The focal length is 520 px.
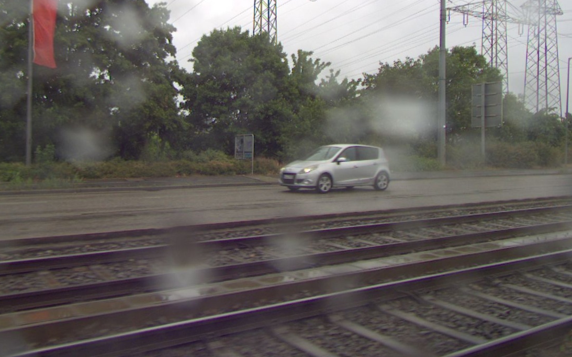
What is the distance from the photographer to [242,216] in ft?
34.4

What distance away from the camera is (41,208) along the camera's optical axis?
11393mm

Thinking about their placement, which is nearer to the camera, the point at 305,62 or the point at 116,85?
the point at 116,85

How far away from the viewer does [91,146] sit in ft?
85.9

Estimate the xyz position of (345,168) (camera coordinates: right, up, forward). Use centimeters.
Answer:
(199, 35, 1830)

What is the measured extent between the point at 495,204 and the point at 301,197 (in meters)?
4.84

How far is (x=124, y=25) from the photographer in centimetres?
2544

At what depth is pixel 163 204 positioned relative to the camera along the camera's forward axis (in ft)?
40.9

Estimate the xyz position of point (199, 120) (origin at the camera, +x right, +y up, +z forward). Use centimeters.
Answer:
(-595, 384, 3498)

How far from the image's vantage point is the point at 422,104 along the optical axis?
4502 centimetres

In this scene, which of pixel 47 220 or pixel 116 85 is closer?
pixel 47 220

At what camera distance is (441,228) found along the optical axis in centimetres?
1063

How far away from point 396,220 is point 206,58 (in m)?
22.3

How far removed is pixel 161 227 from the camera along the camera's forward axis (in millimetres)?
8331

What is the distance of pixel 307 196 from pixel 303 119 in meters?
13.4

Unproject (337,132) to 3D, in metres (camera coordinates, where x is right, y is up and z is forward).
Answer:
(2.78, 2.50, 29.56)

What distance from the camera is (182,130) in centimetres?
3186

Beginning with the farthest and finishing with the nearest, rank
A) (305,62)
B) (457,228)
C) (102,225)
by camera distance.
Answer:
1. (305,62)
2. (457,228)
3. (102,225)

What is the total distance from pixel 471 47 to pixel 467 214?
42.5m

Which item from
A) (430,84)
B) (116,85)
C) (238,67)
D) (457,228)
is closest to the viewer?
(457,228)

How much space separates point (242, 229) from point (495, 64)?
48.8m

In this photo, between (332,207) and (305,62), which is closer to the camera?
(332,207)

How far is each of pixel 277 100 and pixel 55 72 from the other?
1252 cm
